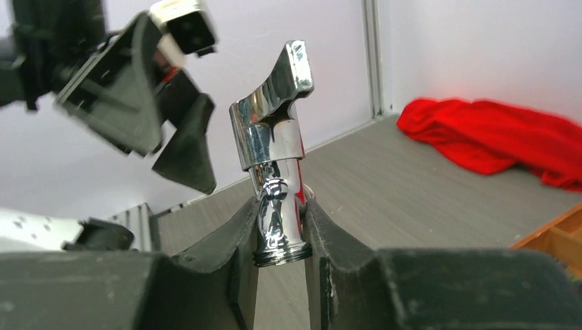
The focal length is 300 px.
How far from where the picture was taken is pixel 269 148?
0.121 meters

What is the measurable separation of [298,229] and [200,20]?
25.1cm

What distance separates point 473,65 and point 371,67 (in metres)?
0.302

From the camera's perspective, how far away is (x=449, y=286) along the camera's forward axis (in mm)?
31

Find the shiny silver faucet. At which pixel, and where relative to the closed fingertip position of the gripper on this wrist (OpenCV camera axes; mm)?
(273,148), offset (-3, -26, -28)

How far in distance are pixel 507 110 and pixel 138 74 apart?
611 mm

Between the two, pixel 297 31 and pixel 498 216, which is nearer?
pixel 498 216

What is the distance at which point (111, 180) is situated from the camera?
68.4cm

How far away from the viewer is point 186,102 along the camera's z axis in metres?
0.308

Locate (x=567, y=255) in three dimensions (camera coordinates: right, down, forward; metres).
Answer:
(0.341, 0.105, 0.358)

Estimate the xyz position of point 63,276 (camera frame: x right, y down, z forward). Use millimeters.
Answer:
(-24, 12, 32)

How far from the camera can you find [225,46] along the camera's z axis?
68.1 centimetres

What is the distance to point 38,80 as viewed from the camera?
0.285 meters

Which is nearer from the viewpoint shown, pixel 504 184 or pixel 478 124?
pixel 504 184

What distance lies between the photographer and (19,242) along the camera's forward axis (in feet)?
1.146

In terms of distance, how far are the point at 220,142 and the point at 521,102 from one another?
0.653 m

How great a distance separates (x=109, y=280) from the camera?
0.032 metres
